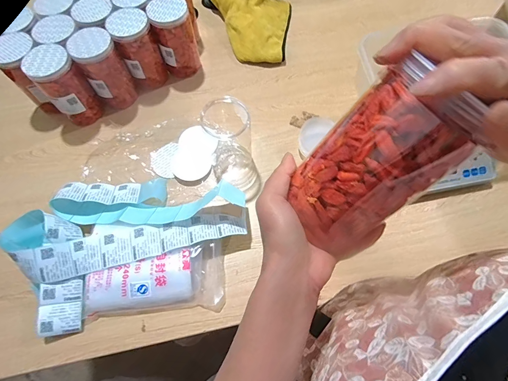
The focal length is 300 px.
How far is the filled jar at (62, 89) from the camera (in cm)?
63.1
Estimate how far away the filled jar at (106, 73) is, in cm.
64.3
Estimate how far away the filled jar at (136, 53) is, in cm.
67.0
